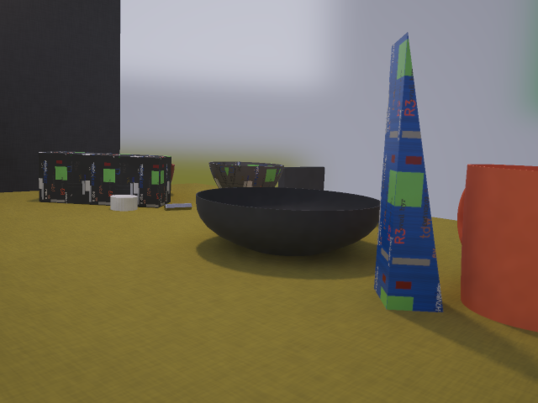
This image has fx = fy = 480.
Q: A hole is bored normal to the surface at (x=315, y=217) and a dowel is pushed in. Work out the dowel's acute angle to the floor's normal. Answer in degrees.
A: Approx. 87°.
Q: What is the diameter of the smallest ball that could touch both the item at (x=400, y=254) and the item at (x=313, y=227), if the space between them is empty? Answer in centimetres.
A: Approx. 5.0 cm.
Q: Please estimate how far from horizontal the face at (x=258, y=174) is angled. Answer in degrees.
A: Approx. 72°.
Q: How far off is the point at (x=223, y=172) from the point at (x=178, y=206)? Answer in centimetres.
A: Approx. 12.8 cm.
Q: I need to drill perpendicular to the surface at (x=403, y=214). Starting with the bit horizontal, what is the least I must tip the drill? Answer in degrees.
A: Approx. 0°.
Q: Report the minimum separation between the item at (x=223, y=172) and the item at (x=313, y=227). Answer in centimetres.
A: Approx. 21.5 cm.
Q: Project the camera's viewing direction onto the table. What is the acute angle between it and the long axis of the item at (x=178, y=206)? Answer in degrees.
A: Approx. 58°.
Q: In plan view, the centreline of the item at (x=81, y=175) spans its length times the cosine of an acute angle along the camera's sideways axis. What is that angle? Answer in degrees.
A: Approx. 3°.
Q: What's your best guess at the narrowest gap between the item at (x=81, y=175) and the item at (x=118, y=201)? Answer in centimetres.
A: Approx. 0.5 cm.
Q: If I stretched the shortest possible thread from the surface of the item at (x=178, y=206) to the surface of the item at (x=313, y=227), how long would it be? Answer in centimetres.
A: Approx. 16.1 cm.
